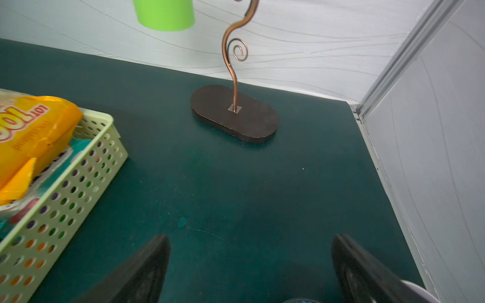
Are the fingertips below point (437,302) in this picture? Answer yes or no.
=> no
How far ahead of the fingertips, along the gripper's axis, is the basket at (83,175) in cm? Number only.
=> 12.6
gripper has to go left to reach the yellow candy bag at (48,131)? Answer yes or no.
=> yes
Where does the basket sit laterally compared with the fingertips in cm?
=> left 22.6
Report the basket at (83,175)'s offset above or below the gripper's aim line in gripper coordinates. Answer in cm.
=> down 4.6
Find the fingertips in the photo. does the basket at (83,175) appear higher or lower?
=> higher
